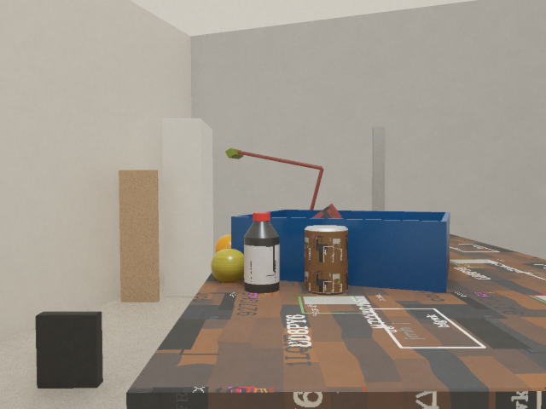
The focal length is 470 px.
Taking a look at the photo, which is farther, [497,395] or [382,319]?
[382,319]

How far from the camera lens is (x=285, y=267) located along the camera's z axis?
35.21 inches

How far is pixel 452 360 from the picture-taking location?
0.484m

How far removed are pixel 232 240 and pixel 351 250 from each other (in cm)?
23.7

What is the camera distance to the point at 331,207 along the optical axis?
1.075 metres

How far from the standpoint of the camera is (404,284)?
81.5 cm

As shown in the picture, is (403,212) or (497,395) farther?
(403,212)

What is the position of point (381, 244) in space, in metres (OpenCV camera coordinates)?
(0.191, 0.071, 0.826)

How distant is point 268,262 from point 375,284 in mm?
199

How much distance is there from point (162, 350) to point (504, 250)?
1084 millimetres

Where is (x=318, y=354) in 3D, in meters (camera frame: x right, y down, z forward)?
(0.049, 0.160, 0.502)

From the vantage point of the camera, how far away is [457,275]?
94.1 centimetres

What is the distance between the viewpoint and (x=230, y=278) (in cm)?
85.4

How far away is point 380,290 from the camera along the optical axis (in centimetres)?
80.6

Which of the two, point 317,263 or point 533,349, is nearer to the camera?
point 533,349

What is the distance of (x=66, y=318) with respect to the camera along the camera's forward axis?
7.049ft

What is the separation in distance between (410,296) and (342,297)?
0.364 ft
